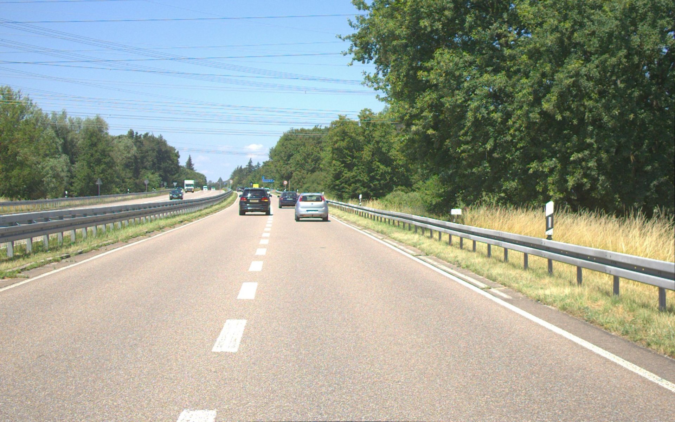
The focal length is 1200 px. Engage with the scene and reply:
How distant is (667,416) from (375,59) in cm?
4802

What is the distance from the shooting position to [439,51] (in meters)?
49.0

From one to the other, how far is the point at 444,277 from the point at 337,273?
2.14 meters

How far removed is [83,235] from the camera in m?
34.3

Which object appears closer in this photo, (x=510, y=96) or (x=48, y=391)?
(x=48, y=391)

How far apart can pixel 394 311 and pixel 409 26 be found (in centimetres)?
2897

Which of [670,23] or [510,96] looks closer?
[670,23]

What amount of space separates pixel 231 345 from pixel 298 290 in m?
6.72

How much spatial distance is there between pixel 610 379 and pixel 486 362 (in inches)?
50.4

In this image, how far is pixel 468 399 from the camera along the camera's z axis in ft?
29.3

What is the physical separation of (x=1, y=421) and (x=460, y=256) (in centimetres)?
1999

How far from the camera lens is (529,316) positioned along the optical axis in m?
15.0

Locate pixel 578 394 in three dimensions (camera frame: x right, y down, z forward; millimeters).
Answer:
(1859, 1425, 9201)

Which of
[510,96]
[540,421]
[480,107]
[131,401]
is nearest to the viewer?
[540,421]

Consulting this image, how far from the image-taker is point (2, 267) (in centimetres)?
2280

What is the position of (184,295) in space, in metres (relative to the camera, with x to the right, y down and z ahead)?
(-2.22, 1.30, 17.72)

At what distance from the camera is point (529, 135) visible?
41.1 metres

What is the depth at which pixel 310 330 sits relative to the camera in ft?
44.2

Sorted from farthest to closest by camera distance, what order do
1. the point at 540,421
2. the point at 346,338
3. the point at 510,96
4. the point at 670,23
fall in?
the point at 510,96 → the point at 670,23 → the point at 346,338 → the point at 540,421

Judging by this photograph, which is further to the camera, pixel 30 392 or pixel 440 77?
pixel 440 77

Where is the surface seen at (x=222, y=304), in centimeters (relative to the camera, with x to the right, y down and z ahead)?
(-155, 132, 1645)

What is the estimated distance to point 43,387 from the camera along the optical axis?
949 cm

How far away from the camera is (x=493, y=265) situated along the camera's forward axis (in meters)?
24.0
